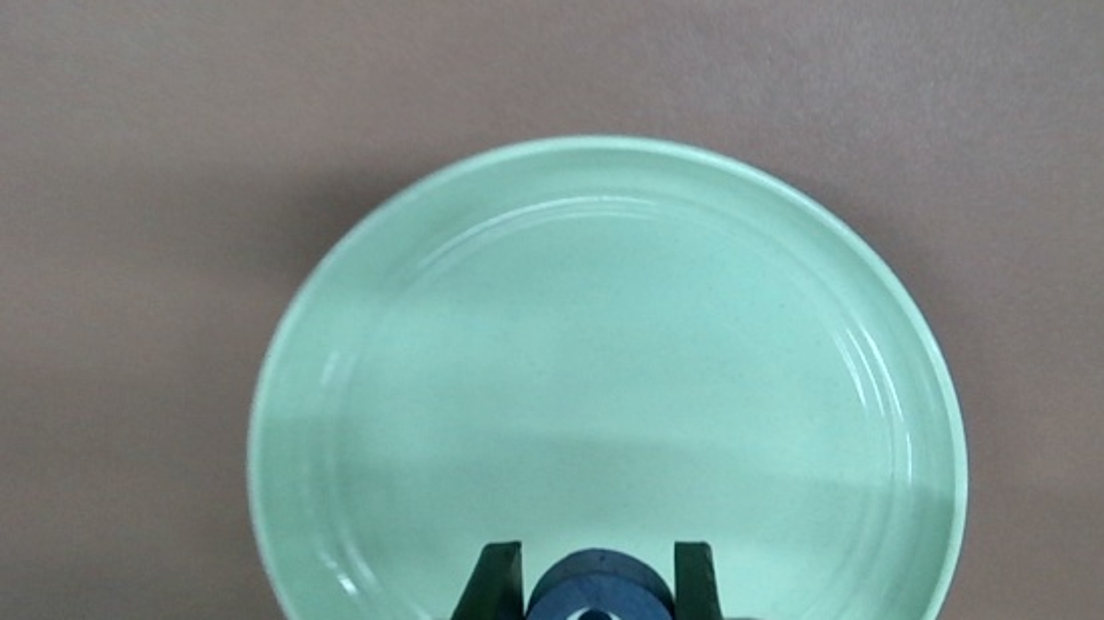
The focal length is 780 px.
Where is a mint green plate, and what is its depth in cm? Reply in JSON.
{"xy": [617, 344], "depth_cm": 22.7}
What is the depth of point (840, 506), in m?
0.231
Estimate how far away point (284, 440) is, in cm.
21.8
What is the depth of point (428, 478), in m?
0.236
